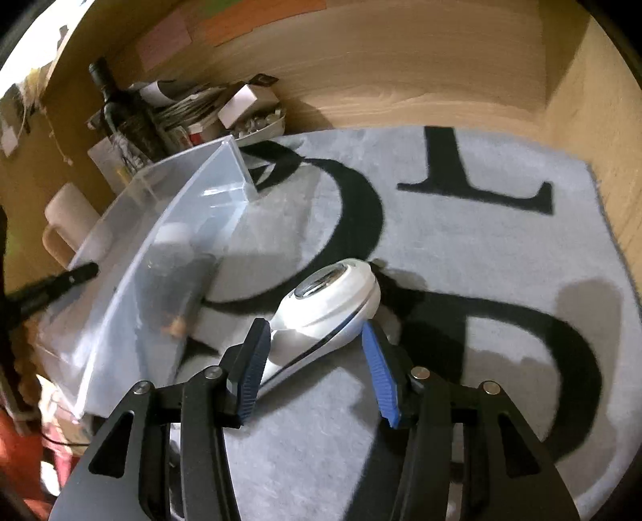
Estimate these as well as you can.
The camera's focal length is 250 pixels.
What is the direct line distance between the grey mat at (462,249) and the spot at pixel (397,269)?
Best guess: 53 mm.
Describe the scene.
A black two-fingered gripper with blue pads reaches toward a white handheld object on a grey cloth with large black lettering. A clear plastic bin sits to the left, with a dark bottle, a mug and assorted items behind it. The surroundings are light wood, with some paper notes on the back panel.
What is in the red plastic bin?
The bin is clear, not red.
closer to camera: the spot at pixel (363,319) or the spot at pixel (386,394)?
The spot at pixel (386,394) is in front.
I need to know: is the grey mat at (462,249) over 300 mm from the camera?
No.
What's the range from the camera to the spot at pixel (397,269)?
Approximately 161 mm.
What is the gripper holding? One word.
Nothing
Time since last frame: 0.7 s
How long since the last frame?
0.7 s
